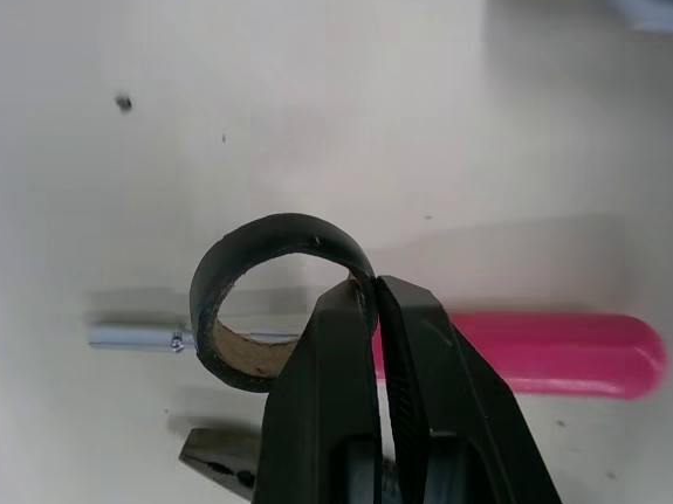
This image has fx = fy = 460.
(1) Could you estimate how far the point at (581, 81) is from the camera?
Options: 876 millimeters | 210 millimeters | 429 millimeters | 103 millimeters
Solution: 103 millimeters
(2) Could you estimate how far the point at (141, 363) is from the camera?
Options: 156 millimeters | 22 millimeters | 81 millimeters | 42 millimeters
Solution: 156 millimeters
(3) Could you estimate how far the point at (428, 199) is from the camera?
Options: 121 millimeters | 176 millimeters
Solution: 121 millimeters
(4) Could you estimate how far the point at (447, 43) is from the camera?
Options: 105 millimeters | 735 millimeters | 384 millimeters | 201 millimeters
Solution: 105 millimeters
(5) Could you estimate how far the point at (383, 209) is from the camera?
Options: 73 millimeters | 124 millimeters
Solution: 124 millimeters
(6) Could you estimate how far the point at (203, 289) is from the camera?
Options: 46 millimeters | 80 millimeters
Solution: 80 millimeters
